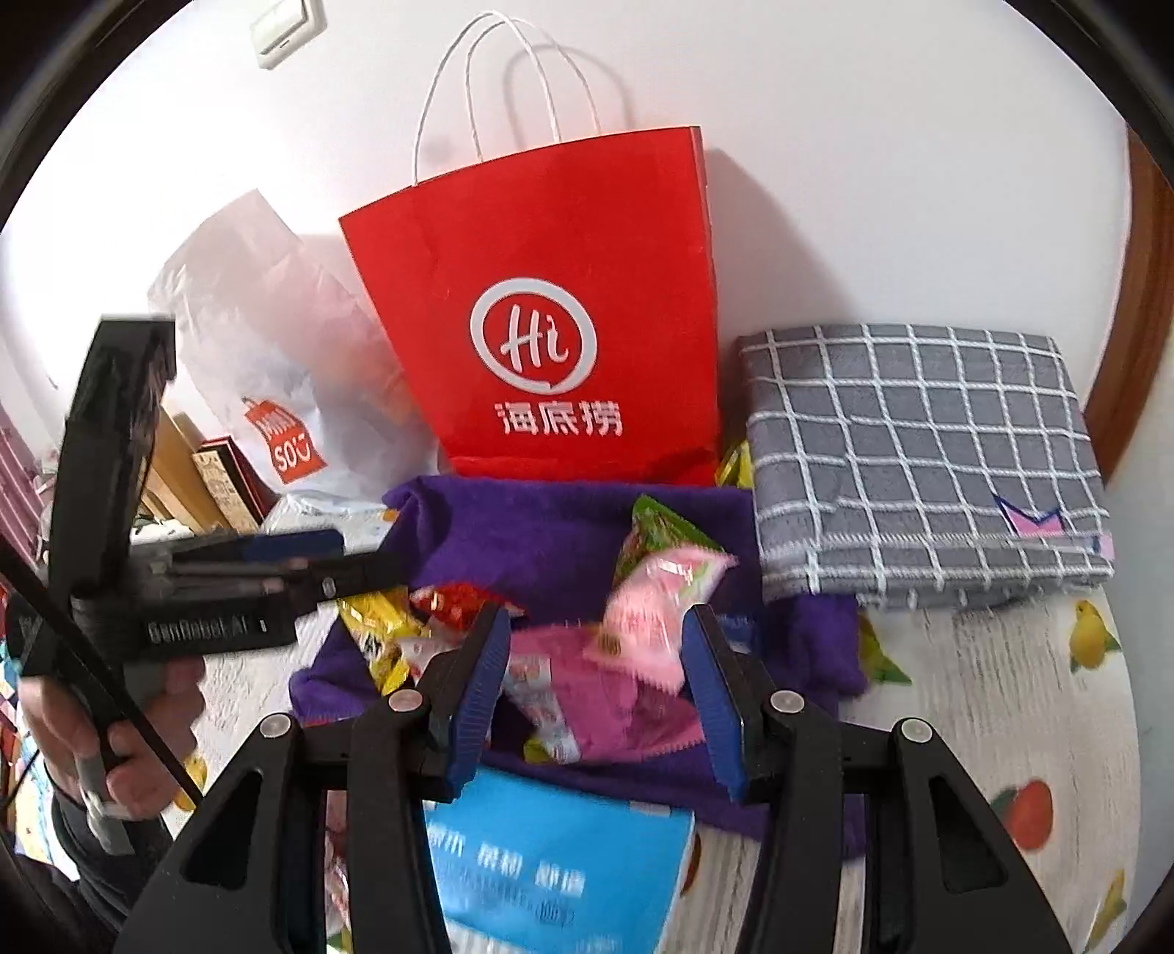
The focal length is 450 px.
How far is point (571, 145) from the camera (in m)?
0.18
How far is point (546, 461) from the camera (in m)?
0.35
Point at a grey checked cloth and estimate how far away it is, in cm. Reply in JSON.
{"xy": [927, 465], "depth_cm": 26.2}
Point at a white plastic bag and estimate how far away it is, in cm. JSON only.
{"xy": [295, 369], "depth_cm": 28.7}
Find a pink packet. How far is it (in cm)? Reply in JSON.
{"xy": [637, 641], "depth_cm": 19.0}
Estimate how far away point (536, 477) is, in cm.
36.4
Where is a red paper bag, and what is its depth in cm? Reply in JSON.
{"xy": [540, 289], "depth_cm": 24.4}
